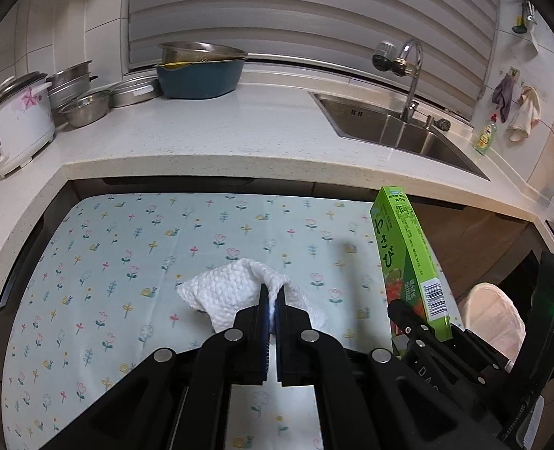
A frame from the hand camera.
more distant: point column 119, row 362 or point column 363, row 253:
point column 363, row 253
camera depth of point column 103, row 206 (cm):
32.9
dist point column 363, row 253 to point column 119, row 362 (cm):
34.0
depth to point column 425, row 295 (cm):
14.7
closer one (point column 291, row 83, point column 254, row 245):
point column 254, row 245
